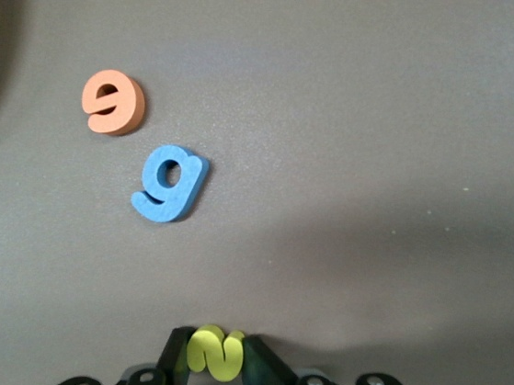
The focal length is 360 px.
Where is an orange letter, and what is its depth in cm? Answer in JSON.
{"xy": [112, 98], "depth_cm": 15.1}
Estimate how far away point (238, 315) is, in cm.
15.4
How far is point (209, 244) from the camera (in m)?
0.15
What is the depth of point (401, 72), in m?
0.13
